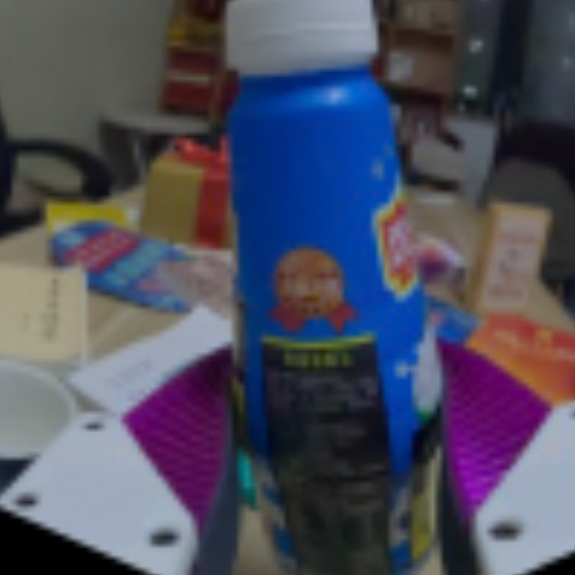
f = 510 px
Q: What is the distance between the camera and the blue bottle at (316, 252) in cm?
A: It's roughly 9.6 centimetres from the lens.
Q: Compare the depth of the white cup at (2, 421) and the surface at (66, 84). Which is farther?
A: The surface at (66, 84) is the more distant one.
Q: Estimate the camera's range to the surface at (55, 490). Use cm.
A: Roughly 8.3 centimetres from the viewpoint.
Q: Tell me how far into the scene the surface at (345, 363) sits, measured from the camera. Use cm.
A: That's 10.1 centimetres.
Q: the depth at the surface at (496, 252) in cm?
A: The surface at (496, 252) sits about 65.1 centimetres away.
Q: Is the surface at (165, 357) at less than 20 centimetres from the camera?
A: No
